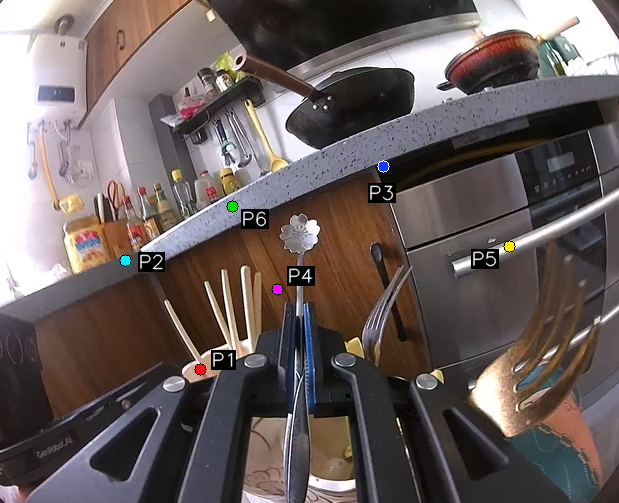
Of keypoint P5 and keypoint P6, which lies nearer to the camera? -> That's keypoint P5.
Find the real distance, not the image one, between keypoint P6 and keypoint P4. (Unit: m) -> Roughly 0.145 metres in a straight line.
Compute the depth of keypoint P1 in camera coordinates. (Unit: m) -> Its depth is about 0.171 metres.
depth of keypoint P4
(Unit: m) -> Depth: 0.394 metres.
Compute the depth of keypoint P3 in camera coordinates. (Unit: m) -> 0.326 metres or so.
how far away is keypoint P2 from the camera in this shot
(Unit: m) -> Around 0.396 metres.
